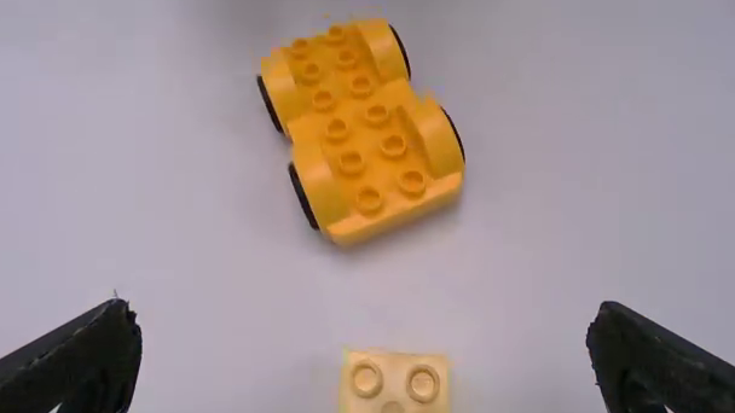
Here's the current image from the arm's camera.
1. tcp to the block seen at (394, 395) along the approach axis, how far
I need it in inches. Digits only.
0.8
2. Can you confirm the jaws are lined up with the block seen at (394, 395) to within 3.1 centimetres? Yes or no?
No
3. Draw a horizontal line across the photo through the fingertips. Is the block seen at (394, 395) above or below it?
Below
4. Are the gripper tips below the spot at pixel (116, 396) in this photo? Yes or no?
No
